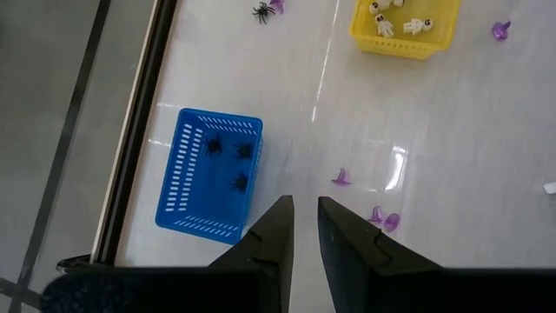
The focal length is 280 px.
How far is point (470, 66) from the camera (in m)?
0.354
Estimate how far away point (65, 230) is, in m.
1.408
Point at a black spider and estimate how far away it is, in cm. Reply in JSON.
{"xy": [236, 185], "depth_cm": 38.9}
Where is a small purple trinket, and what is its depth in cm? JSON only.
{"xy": [500, 27], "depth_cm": 35.1}
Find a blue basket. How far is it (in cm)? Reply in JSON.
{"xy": [203, 203], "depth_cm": 39.4}
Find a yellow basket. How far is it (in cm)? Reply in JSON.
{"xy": [418, 47], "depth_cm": 32.1}
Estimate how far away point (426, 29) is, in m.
0.359
